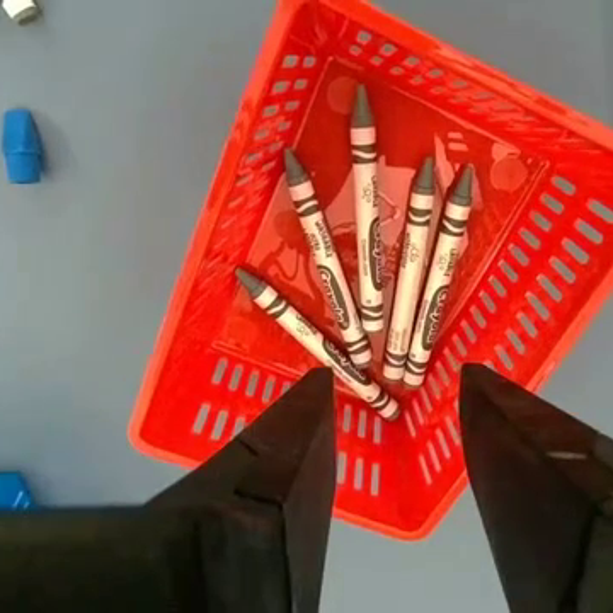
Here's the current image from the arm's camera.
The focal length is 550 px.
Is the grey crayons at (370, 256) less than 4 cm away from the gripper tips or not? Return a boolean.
false

